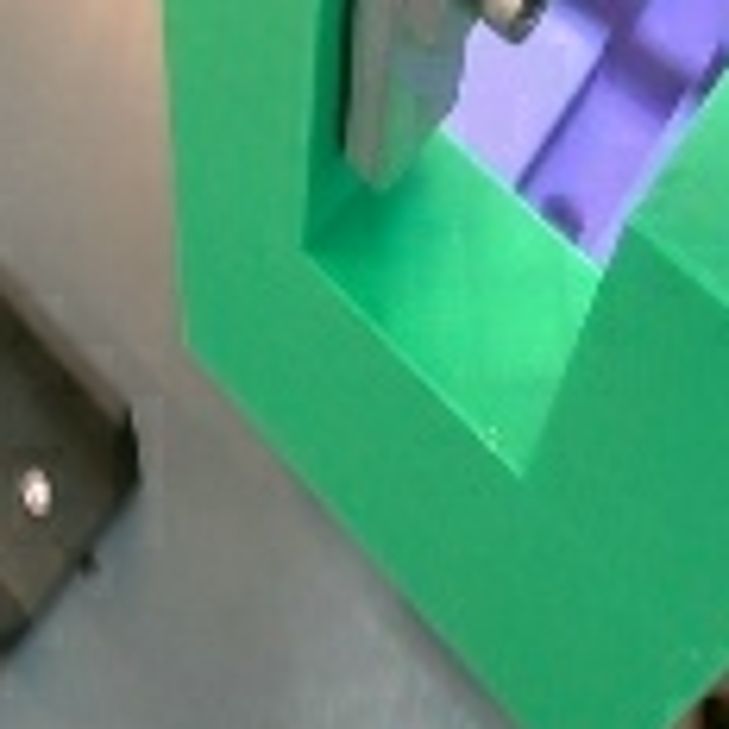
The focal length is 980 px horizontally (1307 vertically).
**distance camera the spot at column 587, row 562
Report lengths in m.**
Roughly 0.141 metres.

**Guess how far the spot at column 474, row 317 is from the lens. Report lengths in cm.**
Close to 14.6 centimetres.

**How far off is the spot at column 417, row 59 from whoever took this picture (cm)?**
It's 13.0 centimetres away.

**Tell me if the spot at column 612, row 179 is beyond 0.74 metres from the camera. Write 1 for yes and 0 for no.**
0

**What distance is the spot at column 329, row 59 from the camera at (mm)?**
Close to 126 millimetres.

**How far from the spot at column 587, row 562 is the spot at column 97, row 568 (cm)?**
Best guess: 25.7 centimetres.

